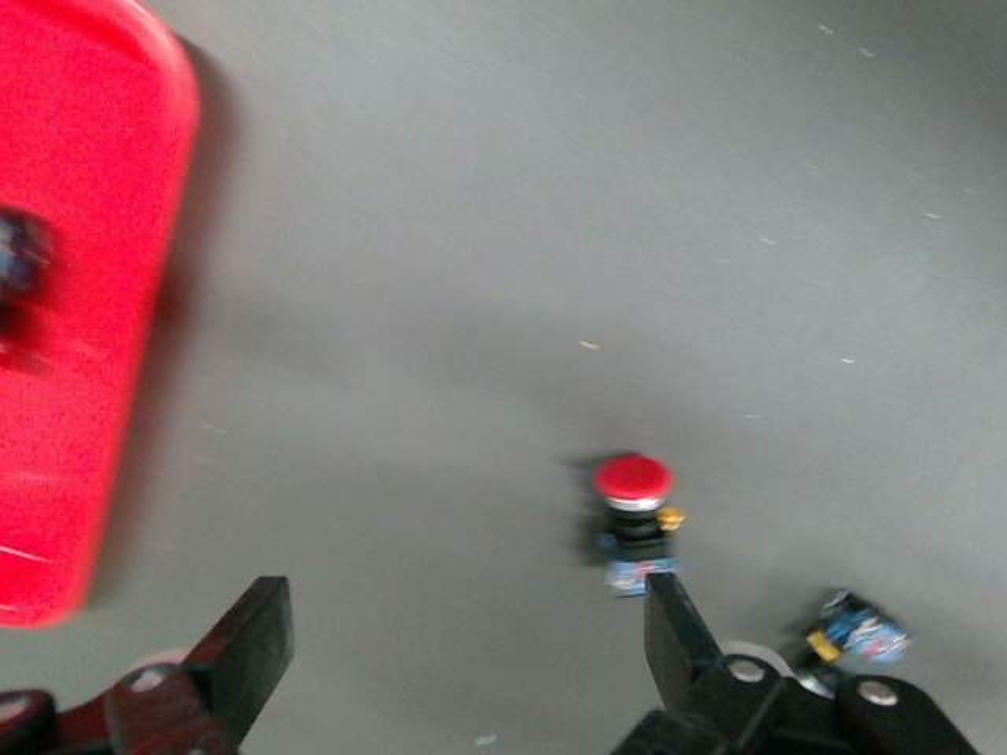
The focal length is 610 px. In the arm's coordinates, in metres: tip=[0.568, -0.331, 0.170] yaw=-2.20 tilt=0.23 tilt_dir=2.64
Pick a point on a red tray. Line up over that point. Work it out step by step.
Red tray: at (99, 110)
Going straight down, the gripper lands at: (478, 395)
Error right in the picture: about -0.168 m
Error up in the picture: about 0.146 m
Picture right, in the arm's axes = (cos(yaw), sin(yaw)) = (cos(-2.20), sin(-2.20)) = (-0.589, -0.808)
Picture up, in the arm's axes = (-sin(yaw), cos(yaw)) = (0.808, -0.589)
Move = error right * picture right + error up * picture up = -0.168 * (-0.589, -0.808) + 0.146 * (0.808, -0.589) = (0.217, 0.050) m
Target = tip + move = (0.568, -0.331) + (0.217, 0.050) = (0.785, -0.281) m
Length of the move = sqrt(0.217^2 + 0.050^2) = 0.223 m
Already lined up (within 0.02 m)? 0.223 >= 0.02, so no
